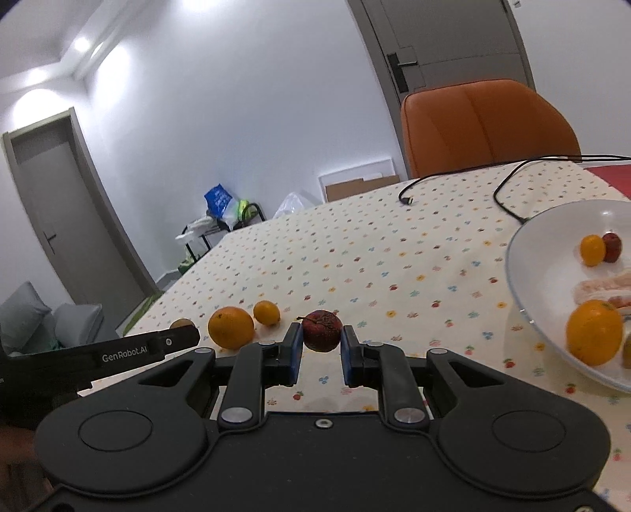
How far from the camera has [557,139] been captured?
1.566 feet

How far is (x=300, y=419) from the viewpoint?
0.057m

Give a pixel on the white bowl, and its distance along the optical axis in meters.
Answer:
(524, 284), 0.156 meters

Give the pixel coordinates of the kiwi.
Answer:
(180, 324)

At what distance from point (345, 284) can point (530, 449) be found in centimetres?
25.1

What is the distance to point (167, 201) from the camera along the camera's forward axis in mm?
2106

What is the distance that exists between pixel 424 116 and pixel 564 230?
16.61 inches

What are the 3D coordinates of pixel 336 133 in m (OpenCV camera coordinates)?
(0.071, -0.723, 1.565)

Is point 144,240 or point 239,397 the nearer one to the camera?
point 239,397

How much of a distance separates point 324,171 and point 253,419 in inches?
68.63

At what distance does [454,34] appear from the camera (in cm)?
108.7

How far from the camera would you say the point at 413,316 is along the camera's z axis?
216mm

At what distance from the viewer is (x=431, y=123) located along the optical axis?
51.7 cm

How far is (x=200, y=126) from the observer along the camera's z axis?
171.6 centimetres

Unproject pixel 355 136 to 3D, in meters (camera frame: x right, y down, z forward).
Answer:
(0.174, -0.699, 1.552)

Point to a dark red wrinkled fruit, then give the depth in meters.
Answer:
[321,329], 0.135 meters

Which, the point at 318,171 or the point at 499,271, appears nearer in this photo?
the point at 499,271

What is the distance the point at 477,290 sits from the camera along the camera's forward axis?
21.1 cm

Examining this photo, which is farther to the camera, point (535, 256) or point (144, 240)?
point (144, 240)

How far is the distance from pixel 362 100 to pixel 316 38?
45.4 centimetres
